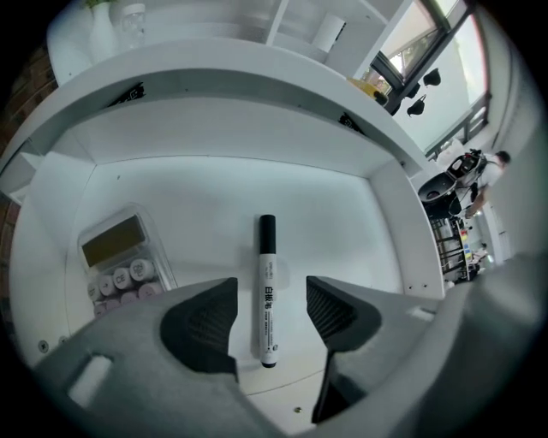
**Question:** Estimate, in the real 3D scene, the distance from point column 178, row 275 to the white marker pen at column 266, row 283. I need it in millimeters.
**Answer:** 85 mm

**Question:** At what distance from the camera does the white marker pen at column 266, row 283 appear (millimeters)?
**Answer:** 116 mm

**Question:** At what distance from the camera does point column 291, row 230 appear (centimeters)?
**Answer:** 15 cm

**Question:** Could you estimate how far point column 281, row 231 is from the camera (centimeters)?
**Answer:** 15 cm

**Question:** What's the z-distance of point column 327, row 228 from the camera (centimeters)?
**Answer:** 17 cm

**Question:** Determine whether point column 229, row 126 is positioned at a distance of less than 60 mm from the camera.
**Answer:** No

